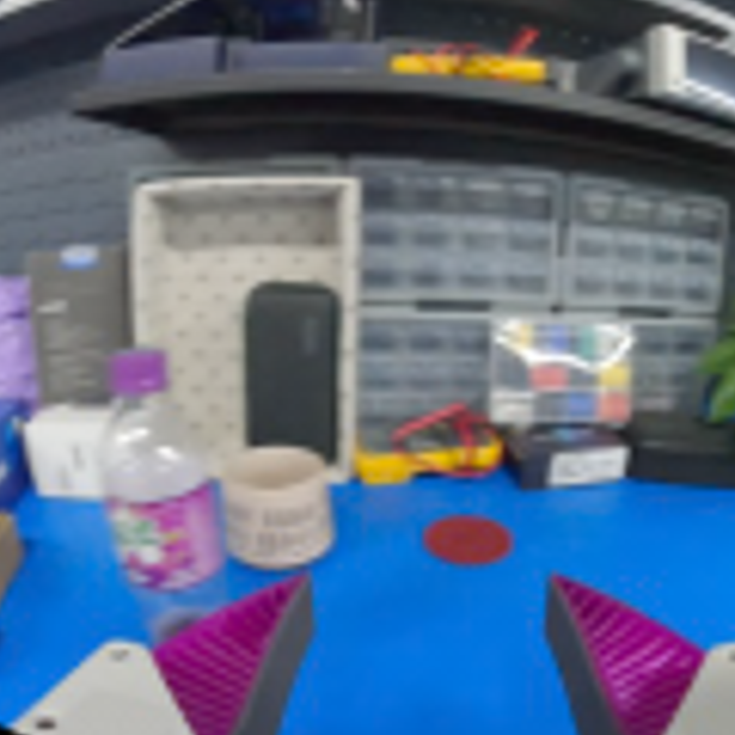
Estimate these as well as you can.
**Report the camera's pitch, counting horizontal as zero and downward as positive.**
around 15 deg

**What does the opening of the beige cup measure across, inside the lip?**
around 9 cm

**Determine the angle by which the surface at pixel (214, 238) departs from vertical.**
around 0 deg

